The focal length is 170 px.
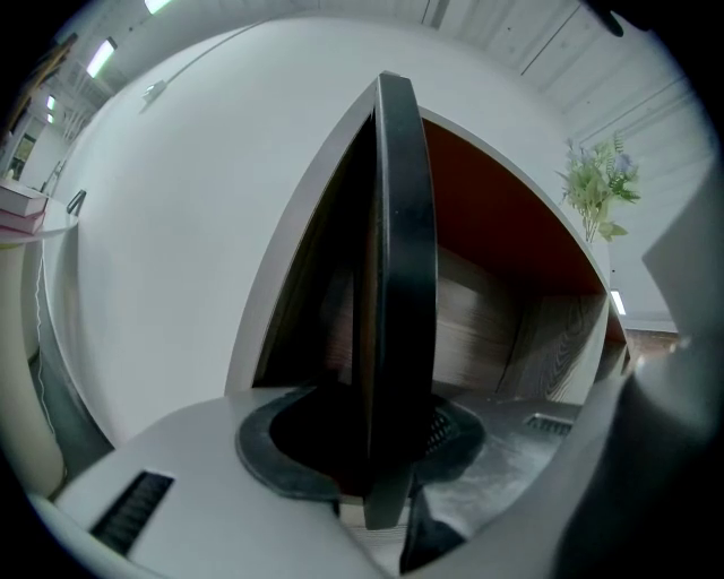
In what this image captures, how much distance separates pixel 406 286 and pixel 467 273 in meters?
0.200

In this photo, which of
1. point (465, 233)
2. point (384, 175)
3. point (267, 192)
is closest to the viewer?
point (384, 175)

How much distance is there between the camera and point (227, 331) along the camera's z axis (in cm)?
18.1

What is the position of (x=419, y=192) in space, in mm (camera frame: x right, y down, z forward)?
(21, -35, 55)

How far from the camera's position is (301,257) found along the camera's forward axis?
0.225 feet

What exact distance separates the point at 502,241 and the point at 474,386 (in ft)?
0.661

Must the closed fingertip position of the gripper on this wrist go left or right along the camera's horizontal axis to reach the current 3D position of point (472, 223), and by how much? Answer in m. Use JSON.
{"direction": "right", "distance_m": 0.094}

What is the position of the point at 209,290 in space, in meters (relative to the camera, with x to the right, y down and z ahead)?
(-0.199, 0.001, 0.180)

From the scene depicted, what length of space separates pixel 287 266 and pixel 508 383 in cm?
32.5

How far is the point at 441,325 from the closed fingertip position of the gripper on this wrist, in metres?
0.128

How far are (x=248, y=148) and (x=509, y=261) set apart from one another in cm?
39.6

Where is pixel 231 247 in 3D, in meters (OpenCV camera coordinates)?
(-0.168, -0.055, 0.185)

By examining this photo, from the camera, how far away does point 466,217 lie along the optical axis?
13.3 cm

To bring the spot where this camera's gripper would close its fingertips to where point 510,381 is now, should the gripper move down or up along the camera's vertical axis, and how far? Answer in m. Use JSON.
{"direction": "down", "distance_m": 0.088}

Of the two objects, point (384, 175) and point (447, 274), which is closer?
point (384, 175)

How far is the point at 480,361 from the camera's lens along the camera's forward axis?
20.5cm

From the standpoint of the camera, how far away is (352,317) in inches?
7.34

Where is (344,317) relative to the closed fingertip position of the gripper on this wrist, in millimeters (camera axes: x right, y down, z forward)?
(-28, -23, 77)

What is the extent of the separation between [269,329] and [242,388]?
2.9 centimetres

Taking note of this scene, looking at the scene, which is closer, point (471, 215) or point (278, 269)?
point (278, 269)

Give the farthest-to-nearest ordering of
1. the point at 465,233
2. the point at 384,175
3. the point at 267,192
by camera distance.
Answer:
the point at 267,192
the point at 465,233
the point at 384,175

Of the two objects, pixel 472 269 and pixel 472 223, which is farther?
pixel 472 269

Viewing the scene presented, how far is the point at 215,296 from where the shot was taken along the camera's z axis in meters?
0.181

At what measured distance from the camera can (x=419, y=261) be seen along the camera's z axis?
0.053m

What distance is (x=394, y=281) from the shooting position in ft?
0.174

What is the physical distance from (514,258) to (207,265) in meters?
0.376

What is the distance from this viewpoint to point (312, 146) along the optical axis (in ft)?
0.653
